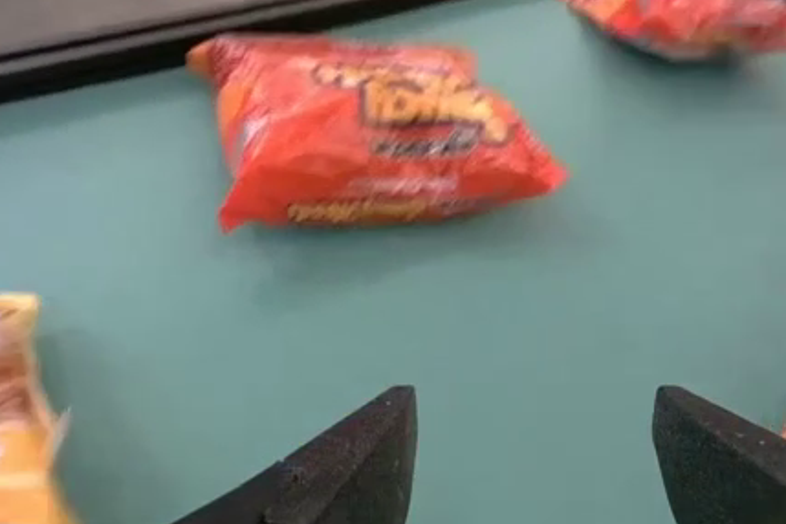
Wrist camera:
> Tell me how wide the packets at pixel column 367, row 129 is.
~13.7cm.
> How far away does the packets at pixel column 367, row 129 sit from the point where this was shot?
~24.6cm.
